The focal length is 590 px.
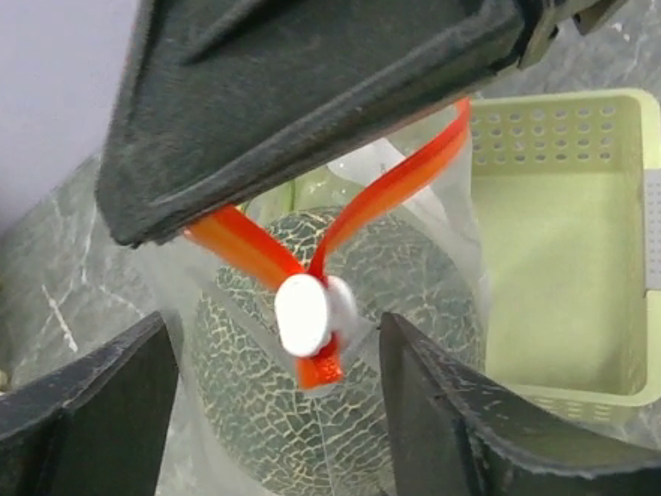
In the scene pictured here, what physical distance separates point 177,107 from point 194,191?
0.015 m

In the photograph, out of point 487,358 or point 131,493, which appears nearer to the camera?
point 131,493

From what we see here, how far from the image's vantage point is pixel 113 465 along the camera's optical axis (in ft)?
0.312

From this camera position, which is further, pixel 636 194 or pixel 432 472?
pixel 636 194

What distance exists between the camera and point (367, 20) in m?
0.087

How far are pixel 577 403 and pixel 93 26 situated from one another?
0.580 m

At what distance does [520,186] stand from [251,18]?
1.356 feet

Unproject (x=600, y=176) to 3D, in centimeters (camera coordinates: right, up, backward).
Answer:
(20.4, 5.4, -45.3)

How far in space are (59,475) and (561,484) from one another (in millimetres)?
59

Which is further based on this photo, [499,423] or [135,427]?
[135,427]

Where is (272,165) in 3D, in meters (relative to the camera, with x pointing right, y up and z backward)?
(-0.010, 0.013, -0.096)

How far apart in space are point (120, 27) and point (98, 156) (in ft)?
0.491

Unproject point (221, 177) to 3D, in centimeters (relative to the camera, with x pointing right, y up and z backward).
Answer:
(-1.8, 1.2, -9.8)

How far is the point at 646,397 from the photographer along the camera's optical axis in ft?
0.968

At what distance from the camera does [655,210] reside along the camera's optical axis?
0.341 meters

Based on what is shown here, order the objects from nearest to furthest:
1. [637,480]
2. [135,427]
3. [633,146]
[637,480]
[135,427]
[633,146]

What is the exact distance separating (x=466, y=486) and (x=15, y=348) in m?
0.605

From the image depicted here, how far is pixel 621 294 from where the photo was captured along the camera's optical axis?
15.99 inches

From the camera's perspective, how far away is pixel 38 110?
2.043 feet

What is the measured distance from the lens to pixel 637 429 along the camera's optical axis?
364mm

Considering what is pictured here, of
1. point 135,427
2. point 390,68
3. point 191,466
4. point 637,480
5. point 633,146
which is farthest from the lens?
point 191,466

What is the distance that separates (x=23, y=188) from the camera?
66.0 cm

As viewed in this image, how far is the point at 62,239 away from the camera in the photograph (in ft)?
2.068
